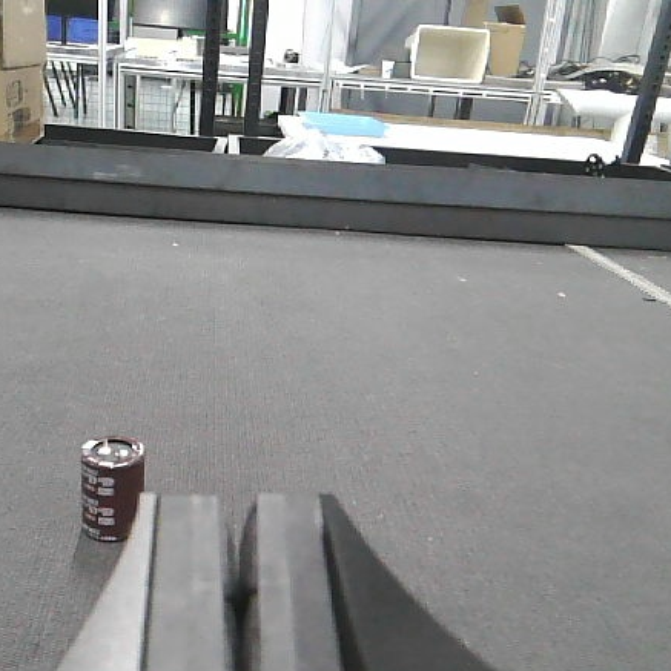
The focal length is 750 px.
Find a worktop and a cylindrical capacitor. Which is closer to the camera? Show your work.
Worktop: at (436, 383), depth ≈ 56.6 cm
Cylindrical capacitor: at (111, 489), depth ≈ 36.5 cm
Compare the depths: 36.5 < 56.6
Closer to the camera: cylindrical capacitor
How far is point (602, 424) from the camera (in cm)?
51.8
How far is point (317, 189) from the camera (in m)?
0.969
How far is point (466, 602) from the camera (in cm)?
35.1
